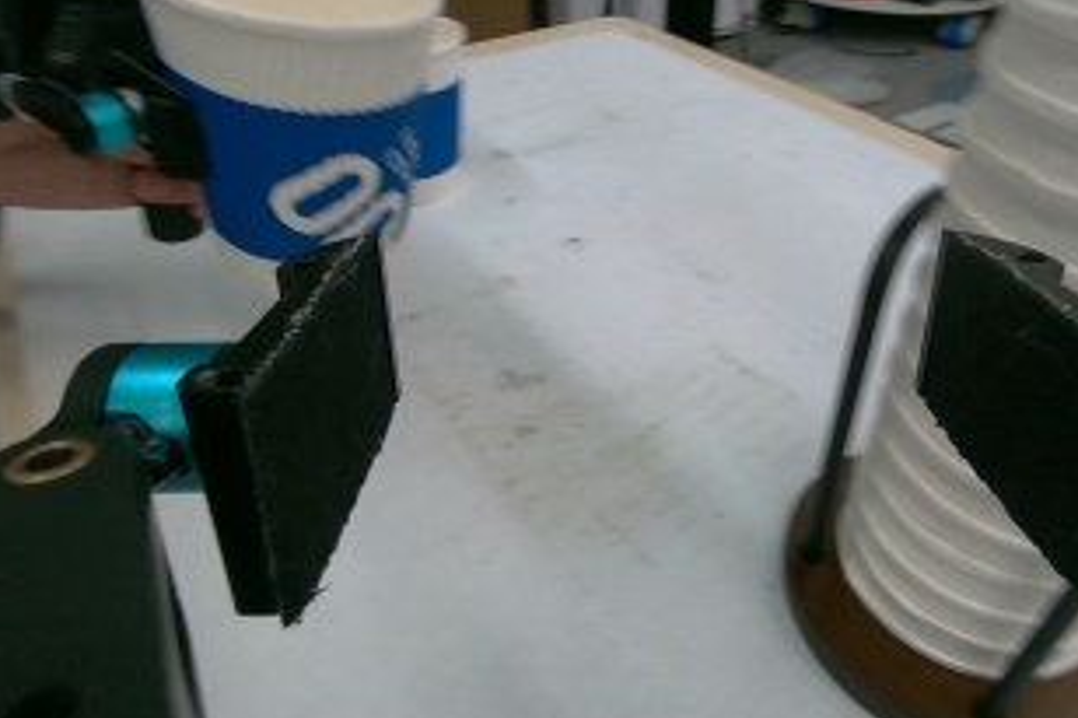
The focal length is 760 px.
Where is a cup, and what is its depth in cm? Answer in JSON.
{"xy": [334, 68], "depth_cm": 18.4}
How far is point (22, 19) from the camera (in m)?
0.221
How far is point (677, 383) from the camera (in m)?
0.327
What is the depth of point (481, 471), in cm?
28.8
